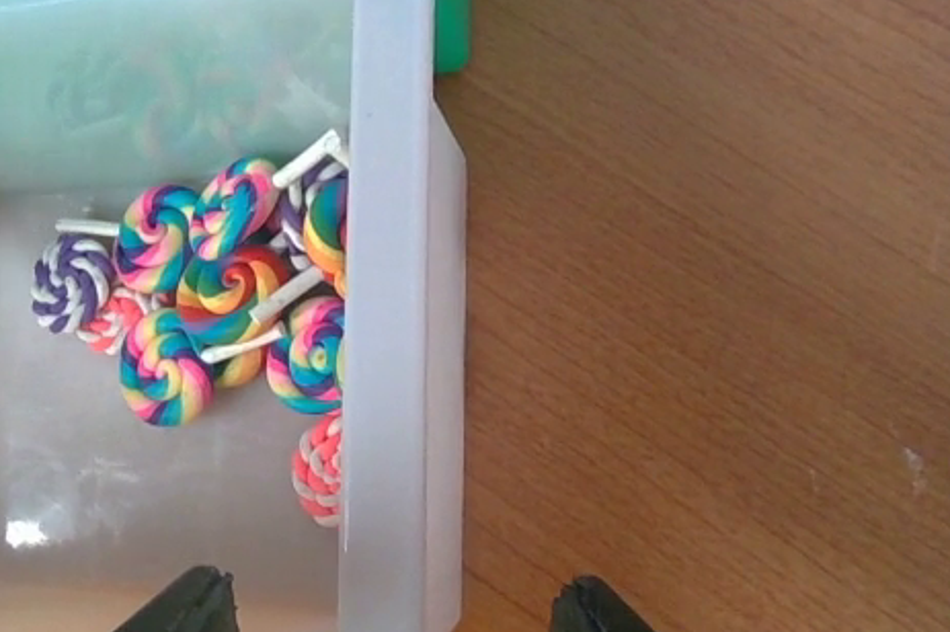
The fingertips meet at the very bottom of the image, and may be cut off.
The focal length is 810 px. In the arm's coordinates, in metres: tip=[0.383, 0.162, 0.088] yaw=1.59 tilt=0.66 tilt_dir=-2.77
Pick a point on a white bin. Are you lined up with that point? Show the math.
White bin: pixel (390, 150)
Going straight down, the gripper lands at: (406, 614)
Offset right in the image ~ -0.002 m
Offset up in the image ~ 0.058 m
Image right, in the arm's axes = (cos(yaw), sin(yaw)) = (cos(1.59), sin(1.59)) = (-0.019, 1.000)
Image up, in the arm's axes = (-sin(yaw), cos(yaw)) = (-1.000, -0.019)
Move = offset right * image right + offset up * image up = -0.002 * (-0.019, 1.000) + 0.058 * (-1.000, -0.019) = (-0.058, -0.003) m
New position = tip + move = (0.383, 0.162) + (-0.058, -0.003) = (0.325, 0.159) m
Length of the move = sqrt((-0.058)**2 + (-0.003)**2) = 0.058 m
Lined up (within 0.02 m)? 0.058 >= 0.02, so no
